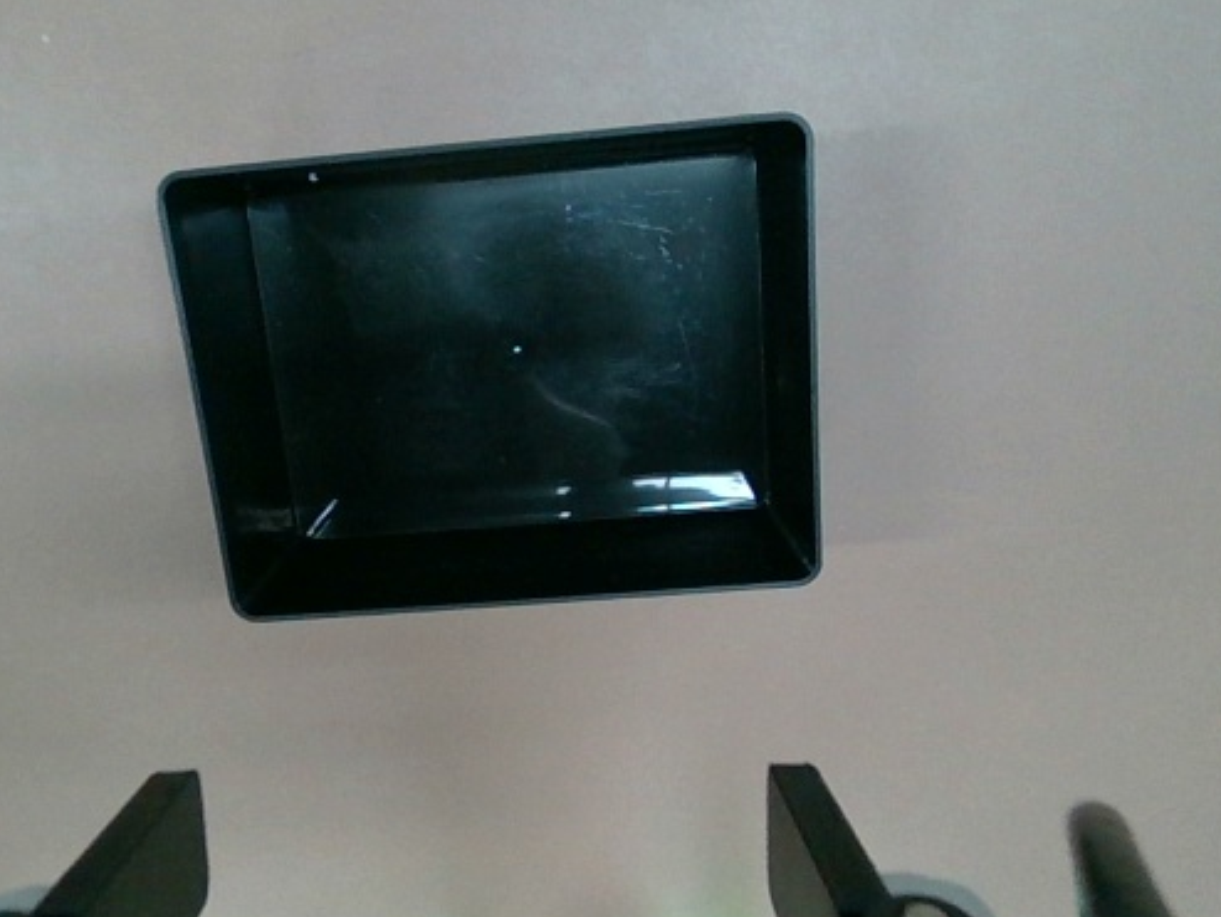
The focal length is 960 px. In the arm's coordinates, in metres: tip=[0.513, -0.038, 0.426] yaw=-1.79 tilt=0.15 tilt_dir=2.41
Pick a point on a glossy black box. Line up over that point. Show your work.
Glossy black box: pixel (502, 369)
Spot straight below the gripper: (575, 360)
Offset right in the image ≈ -0.045 m
Offset up in the image ≈ -0.005 m
Image right, in the arm's axes = (cos(yaw), sin(yaw)) = (cos(-1.79), sin(-1.79)) = (-0.217, -0.976)
Image up, in the arm's axes = (-sin(yaw), cos(yaw)) = (0.976, -0.217)
Move = offset right × image right + offset up × image up = -0.045 × (-0.217, -0.976) + (-0.005) × (0.976, -0.217) = (0.005, 0.045) m
Goal = tip + move = (0.513, -0.038) + (0.005, 0.045) = (0.518, 0.007) m
Distance to move = √(0.005² + 0.045²) = 0.045 m
Already lined up (within 0.02 m)? 0.045 ≥ 0.02, so no
